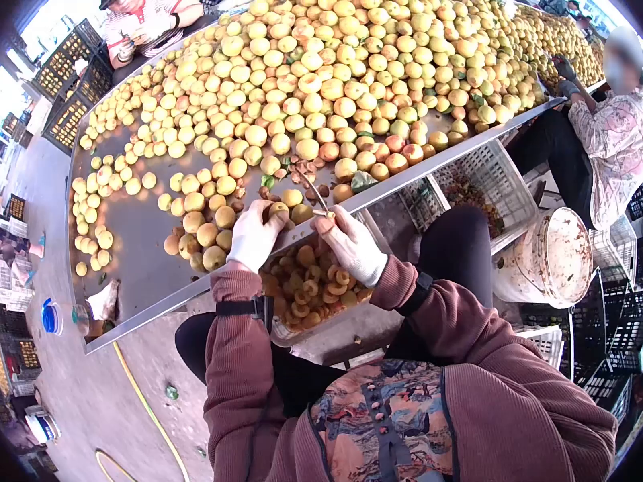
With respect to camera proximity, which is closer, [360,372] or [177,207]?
[360,372]

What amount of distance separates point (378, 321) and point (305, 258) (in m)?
0.386

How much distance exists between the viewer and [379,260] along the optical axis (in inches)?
13.34

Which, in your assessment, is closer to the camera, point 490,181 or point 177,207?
point 177,207

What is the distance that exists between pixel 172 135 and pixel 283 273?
499 mm

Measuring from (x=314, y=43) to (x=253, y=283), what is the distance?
0.526 m

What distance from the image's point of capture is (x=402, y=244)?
0.896 meters

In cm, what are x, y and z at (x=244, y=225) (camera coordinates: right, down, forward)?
(-12.0, -2.4, 37.2)

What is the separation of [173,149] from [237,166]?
0.214m

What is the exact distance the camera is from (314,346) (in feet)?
2.645

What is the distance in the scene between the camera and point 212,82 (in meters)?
0.495

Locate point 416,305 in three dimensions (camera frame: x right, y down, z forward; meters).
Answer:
(0.139, 0.096, 0.337)

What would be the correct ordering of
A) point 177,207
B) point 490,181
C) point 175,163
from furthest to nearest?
1. point 490,181
2. point 175,163
3. point 177,207

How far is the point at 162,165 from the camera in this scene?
568 millimetres

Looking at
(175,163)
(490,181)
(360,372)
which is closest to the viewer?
(360,372)

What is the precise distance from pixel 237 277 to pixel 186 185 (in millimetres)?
304

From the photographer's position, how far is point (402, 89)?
1.646ft

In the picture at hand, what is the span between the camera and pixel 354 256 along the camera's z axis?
328 mm

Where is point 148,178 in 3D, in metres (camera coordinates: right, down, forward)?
(-0.460, -0.160, 0.522)

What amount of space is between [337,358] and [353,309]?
0.602ft

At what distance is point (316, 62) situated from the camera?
1.495ft

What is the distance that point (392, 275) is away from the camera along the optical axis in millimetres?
331

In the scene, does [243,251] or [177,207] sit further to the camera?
[177,207]
